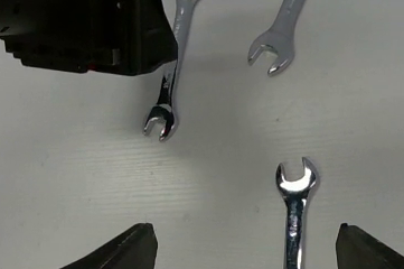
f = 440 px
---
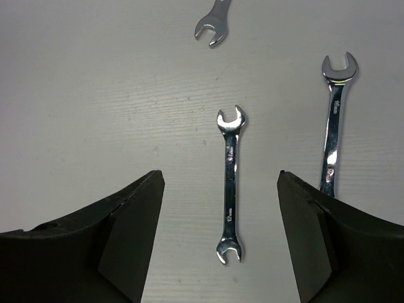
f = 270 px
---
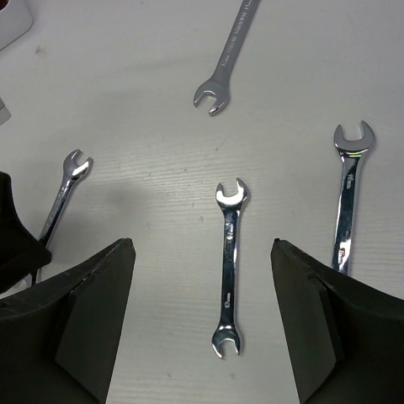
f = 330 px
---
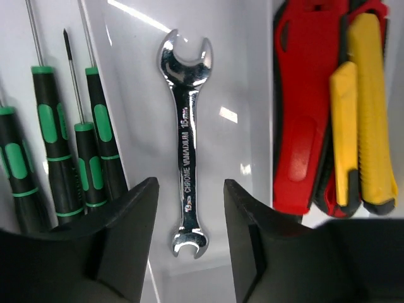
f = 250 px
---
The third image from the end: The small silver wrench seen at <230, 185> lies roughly 111 mm from the fingertips.
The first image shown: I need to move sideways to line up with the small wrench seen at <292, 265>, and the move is 32 mm right.
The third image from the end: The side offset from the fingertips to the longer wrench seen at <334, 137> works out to 104 mm right.
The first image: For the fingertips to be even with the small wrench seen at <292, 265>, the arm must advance 62 mm.
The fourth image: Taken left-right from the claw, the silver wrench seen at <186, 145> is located 3 mm left.
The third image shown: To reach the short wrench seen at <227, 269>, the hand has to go right.
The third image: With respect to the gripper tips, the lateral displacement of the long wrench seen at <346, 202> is 118 mm right.
